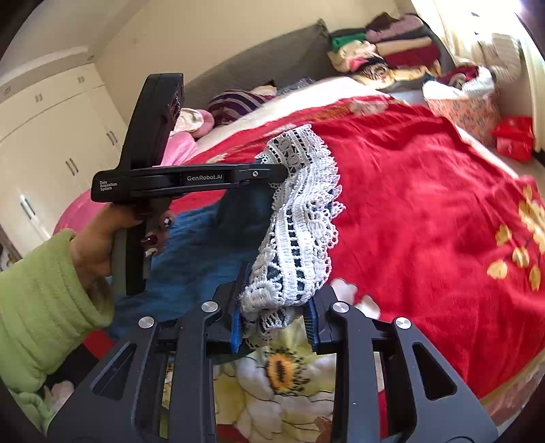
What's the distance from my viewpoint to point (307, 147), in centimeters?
19.3 centimeters
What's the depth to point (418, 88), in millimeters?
1036 millimeters
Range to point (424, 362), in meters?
0.045 meters
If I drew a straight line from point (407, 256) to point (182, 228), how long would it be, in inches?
11.5 inches
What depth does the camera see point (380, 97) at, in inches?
19.2 inches
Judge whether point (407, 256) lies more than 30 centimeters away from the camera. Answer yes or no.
No
